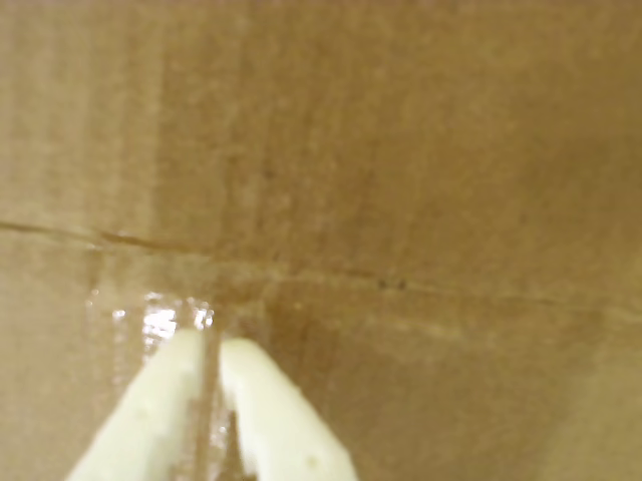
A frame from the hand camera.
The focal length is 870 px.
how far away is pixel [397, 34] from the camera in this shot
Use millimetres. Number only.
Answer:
108
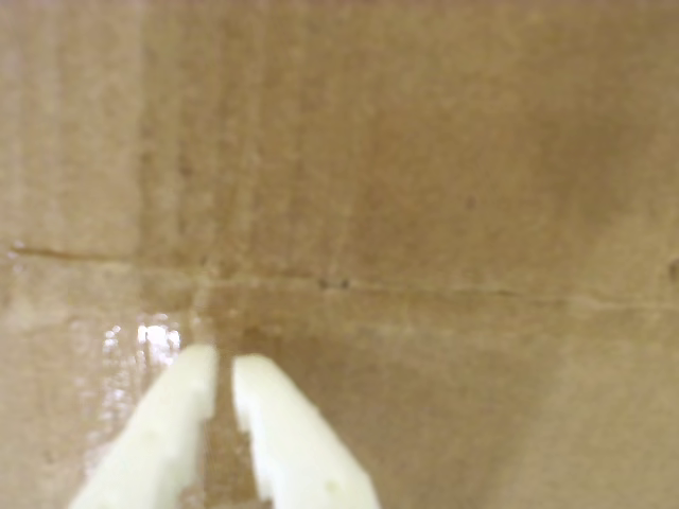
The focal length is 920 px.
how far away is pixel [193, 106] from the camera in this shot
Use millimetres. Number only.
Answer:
106
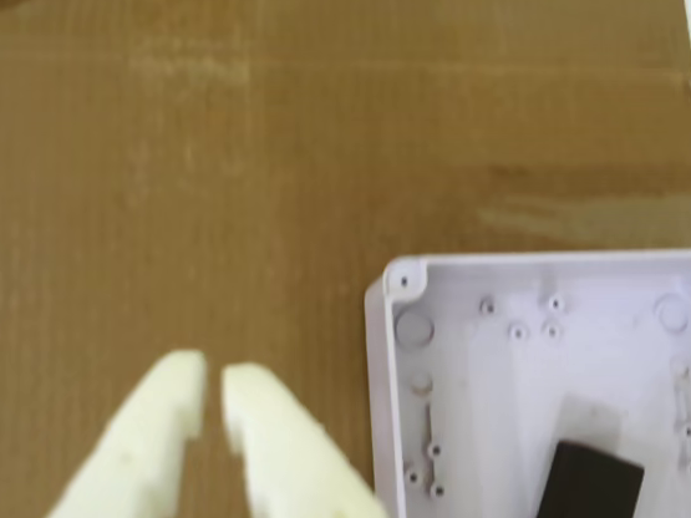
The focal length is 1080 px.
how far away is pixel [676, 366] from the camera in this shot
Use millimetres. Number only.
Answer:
315
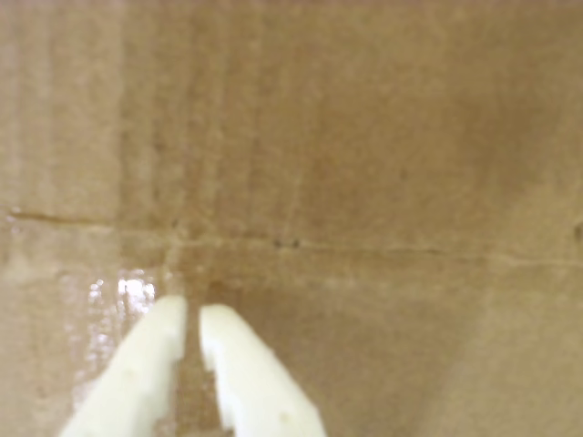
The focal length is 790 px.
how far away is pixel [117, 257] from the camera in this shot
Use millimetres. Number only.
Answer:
114
